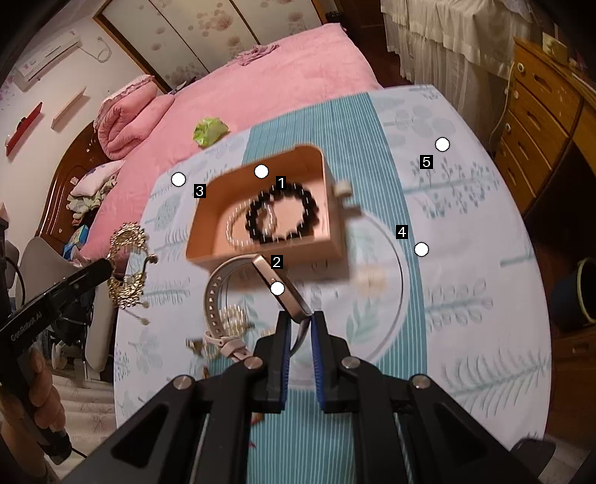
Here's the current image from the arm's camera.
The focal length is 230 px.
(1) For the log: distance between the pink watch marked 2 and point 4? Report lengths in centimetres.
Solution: Around 15.3cm.
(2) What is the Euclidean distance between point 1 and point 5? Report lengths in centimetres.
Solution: Around 24.2cm.
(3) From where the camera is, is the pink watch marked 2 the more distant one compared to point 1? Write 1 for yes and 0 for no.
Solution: 0
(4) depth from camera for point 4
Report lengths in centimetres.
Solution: Around 19.8cm.
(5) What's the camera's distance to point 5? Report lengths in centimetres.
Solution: Around 23.7cm.
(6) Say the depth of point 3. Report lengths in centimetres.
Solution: Around 44.7cm.
